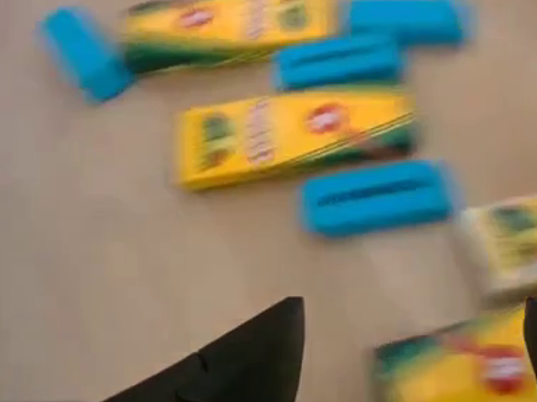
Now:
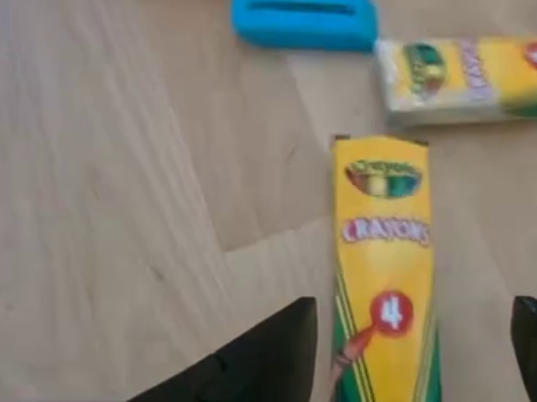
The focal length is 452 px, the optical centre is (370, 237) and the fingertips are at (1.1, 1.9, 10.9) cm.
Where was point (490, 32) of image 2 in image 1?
out of view
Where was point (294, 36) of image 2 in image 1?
[369, 223]
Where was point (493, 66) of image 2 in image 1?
out of view
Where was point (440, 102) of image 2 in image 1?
out of view
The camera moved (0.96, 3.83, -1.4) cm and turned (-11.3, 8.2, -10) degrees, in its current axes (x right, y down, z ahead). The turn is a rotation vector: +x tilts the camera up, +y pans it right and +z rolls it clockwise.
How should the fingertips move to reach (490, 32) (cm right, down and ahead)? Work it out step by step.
Same point in image 1: out of view, so can't triangulate
Estimated depth ≈ 19.5 cm
Right of the camera = (x - centre x) · depth / focal length = (490 - 370) · 19.5 / 452 = 5.2 cm
Down from the camera = (y - centre y) · depth / focal length = (32 - 237) · 19.5 / 452 = -8.8 cm
From the fingertips = (right, down, depth) - fingertips = (5.2, -8.8, 19.5) - (1.1, 1.9, 10.9) = (4.1, -10.7, 8.6) cm
Between the fingers? no
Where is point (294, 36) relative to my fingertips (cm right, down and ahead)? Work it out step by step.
Same point in image 1: (369, 223)
Lens distortion: small
With the camera's turn undone = (369, 223) rotated by (11.3, -8.2, 10) degrees = (314, 126)
Parallax in y = 126 - 36 = 90 px
Pixels from centre = 126 - 237 = -111 px
Depth = (focal length · move down - pixels from centre · move ahead) / parallax = (452 · 3.83 - (-111) · (-1.4)) / 90 = (1731.16 - 155.4) / 90 = 1575.76 / 90 = 17.5 cm
Right of the camera = (x - centre x) · depth / focal length = (294 - 370) · 17.5 / 452 = -2.9 cm
Down from the camera = (y - centre y) · depth / focal length = (36 - 237) · 17.5 / 452 = -7.8 cm
From the fingertips = (right, down, depth) - fingertips = (-2.9, -7.8, 17.5) - (1.1, 1.9, 10.9) = (-4.0, -9.7, 6.6) cm
Between the fingers? no
